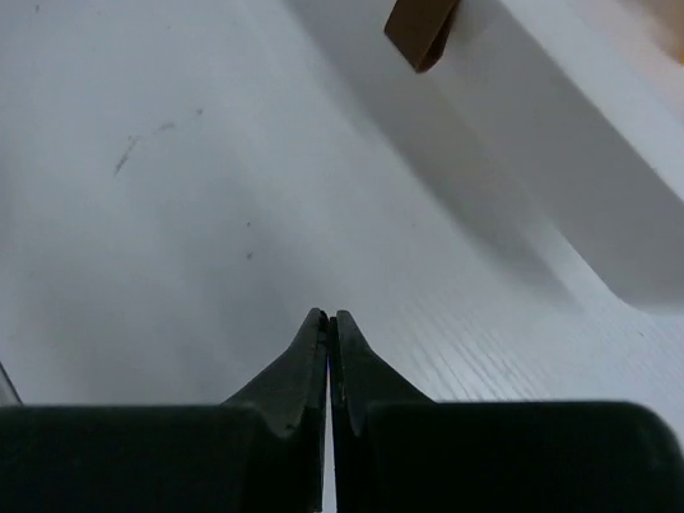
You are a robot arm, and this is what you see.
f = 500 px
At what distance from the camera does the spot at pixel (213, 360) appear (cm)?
25.9 cm.
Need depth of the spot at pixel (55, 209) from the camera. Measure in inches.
11.0 in.
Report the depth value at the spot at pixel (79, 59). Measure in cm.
29.7 cm.
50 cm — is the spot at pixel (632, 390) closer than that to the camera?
Yes.
